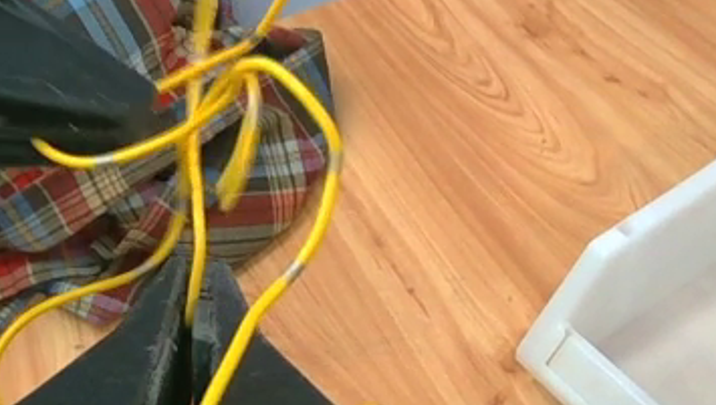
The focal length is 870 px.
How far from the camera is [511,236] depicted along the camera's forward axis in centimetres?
49.7

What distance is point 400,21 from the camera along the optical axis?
0.633m

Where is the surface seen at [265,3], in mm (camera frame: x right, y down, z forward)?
(-73, -156, 667)

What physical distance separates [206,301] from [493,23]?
532 millimetres

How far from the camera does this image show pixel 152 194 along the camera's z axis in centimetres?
46.8

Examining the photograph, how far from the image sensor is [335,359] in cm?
45.4

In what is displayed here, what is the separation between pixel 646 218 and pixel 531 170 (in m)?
0.134

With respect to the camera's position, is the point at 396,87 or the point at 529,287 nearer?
the point at 529,287

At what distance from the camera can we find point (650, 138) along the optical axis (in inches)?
21.17

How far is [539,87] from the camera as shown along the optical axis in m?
0.574

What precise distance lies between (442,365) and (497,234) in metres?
0.090

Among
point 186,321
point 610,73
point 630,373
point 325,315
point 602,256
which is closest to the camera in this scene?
point 186,321

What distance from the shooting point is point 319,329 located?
466 mm

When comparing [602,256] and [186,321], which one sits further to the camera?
[602,256]

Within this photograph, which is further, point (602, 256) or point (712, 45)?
point (712, 45)

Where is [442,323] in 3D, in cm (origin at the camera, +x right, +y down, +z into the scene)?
(4.2, 6.2, 46.3)

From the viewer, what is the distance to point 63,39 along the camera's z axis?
130 mm

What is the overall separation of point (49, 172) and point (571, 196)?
0.962 ft

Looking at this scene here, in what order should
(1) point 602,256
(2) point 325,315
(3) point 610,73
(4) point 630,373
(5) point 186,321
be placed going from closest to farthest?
1. (5) point 186,321
2. (1) point 602,256
3. (4) point 630,373
4. (2) point 325,315
5. (3) point 610,73

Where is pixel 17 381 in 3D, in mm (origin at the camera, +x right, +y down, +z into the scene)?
(-186, 98, 456)

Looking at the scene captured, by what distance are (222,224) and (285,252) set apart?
0.140 ft

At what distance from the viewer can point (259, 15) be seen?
66.7 centimetres

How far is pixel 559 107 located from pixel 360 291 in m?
0.182
